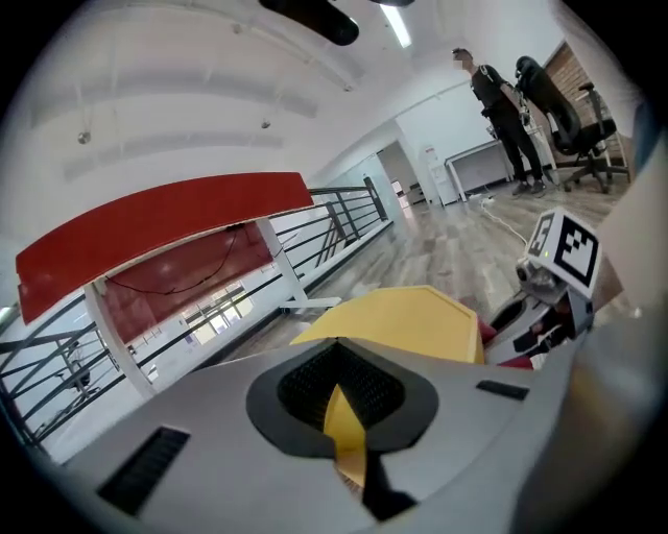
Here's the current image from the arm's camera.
Q: Is the point at <395, 249> nearer the camera than the point at <277, 139> is? (yes/no)
A: yes
Q: Find the distance between the point at <282, 271> and the camera. Use m.
A: Maybe 0.93 m.
Q: distance from camera to the point at <230, 153>, in m?
A: That's 3.24 m.
Q: Measure how far the point at <282, 271> and the point at <277, 139> are from each other. Use m.
A: I get 4.59 m.
